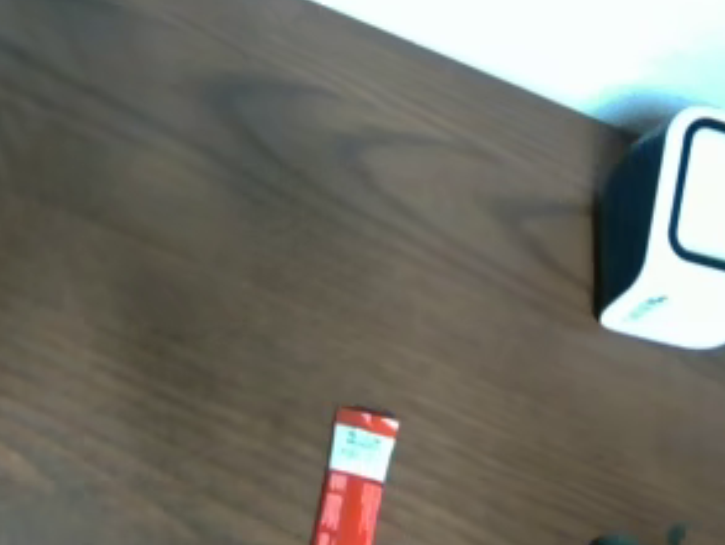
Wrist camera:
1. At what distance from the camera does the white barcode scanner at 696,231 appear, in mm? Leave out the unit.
484
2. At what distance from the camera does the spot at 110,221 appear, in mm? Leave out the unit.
431
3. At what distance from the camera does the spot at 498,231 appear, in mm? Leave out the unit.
523
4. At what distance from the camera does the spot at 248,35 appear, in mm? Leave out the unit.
513
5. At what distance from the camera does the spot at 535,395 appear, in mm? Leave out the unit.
487
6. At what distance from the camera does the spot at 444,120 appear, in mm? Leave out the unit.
543
